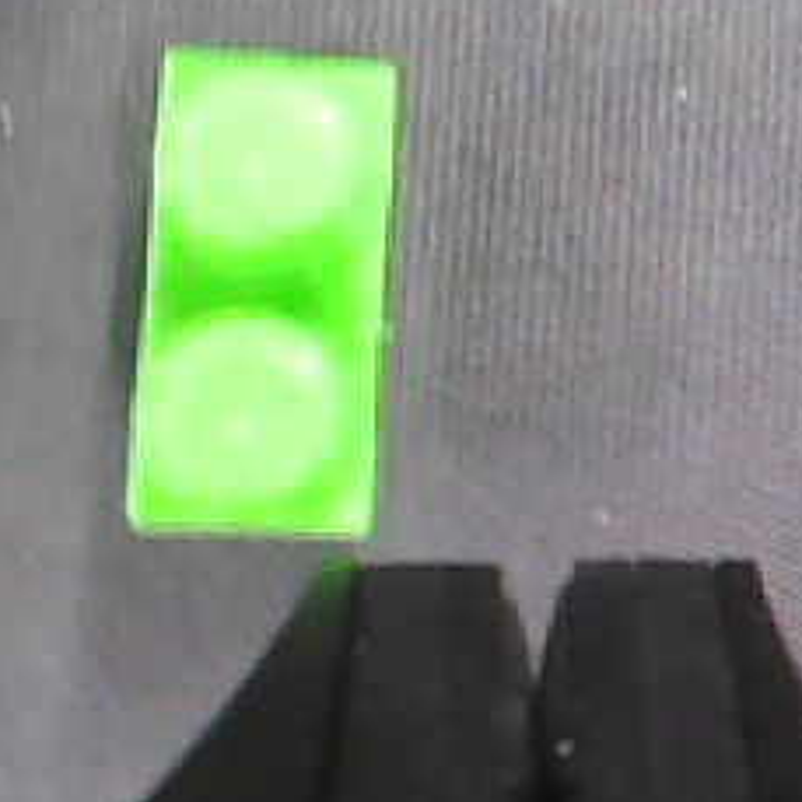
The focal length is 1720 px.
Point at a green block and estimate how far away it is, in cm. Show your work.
Location: (278, 141)
Opposite edges: (249, 529), (277, 54)
Apparent size = √((277 − 249)² + (529 − 54)²) = 476 px
Real size ≈ 6.1 cm
Depth = focal length × real size / apparent size = 1720 × 6.1 / 476 = 22.0 cm
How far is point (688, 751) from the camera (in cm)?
9.1
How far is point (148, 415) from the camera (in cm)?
21.8
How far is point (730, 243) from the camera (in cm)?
26.1
